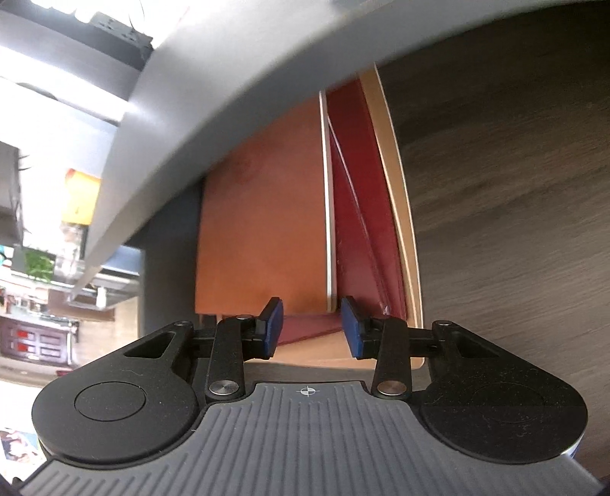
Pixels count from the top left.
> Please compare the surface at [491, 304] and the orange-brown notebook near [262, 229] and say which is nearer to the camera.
the surface at [491, 304]
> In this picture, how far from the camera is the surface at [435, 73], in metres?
0.185 metres
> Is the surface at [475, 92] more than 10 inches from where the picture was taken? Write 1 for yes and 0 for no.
0
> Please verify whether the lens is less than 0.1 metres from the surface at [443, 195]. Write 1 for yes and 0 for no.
0
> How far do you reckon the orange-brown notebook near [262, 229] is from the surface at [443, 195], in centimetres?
12.0 centimetres
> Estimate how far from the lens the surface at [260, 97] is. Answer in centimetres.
8.1 centimetres
